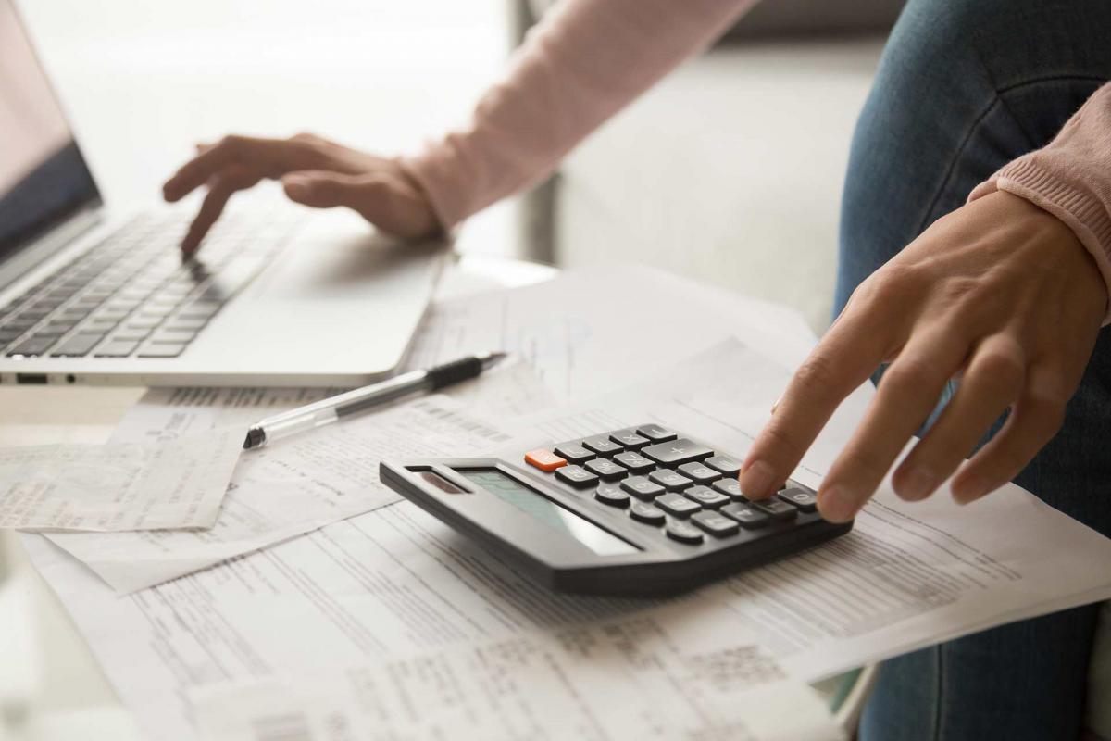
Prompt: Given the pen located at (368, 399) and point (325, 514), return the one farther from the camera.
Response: the pen located at (368, 399)

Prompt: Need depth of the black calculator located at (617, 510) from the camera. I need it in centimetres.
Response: 55.9 cm

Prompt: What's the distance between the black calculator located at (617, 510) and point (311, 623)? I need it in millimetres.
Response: 117 mm

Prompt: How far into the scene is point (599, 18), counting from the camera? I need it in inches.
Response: 39.1 in

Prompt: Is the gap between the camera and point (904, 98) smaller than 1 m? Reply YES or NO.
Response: YES

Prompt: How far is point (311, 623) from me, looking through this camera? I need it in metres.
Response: 0.520 m

